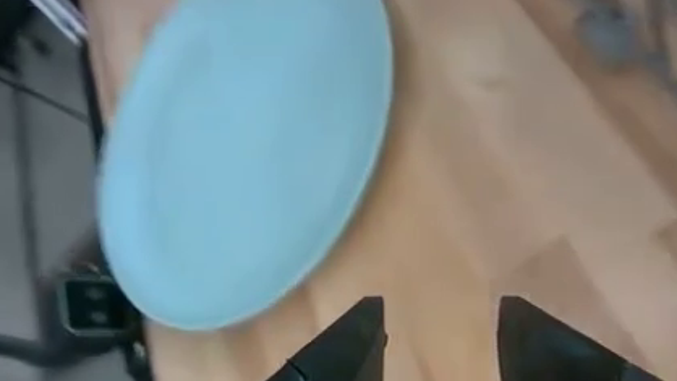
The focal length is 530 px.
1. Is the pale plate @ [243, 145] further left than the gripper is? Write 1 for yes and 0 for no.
1
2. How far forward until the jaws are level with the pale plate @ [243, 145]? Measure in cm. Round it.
roughly 26 centimeters
